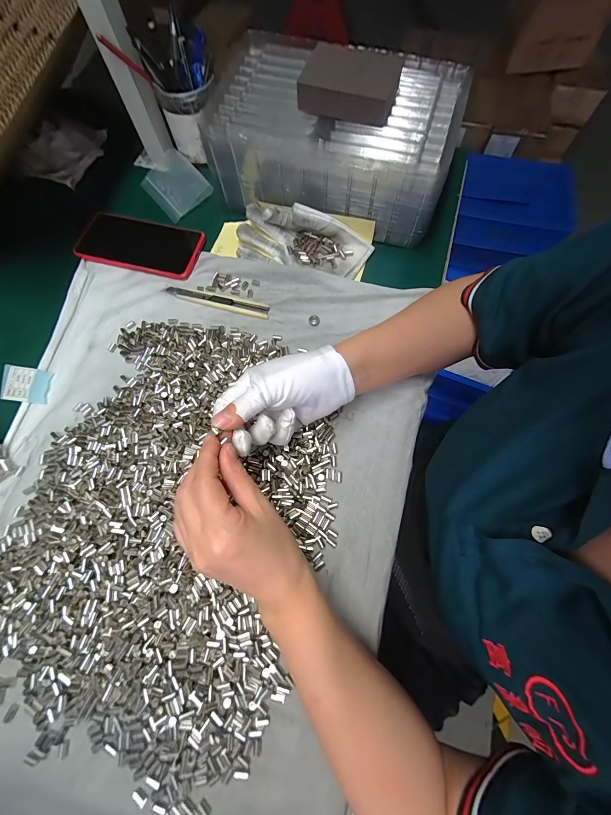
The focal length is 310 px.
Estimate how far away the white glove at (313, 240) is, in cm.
40.2
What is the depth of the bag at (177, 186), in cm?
46.0
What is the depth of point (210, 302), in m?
0.40
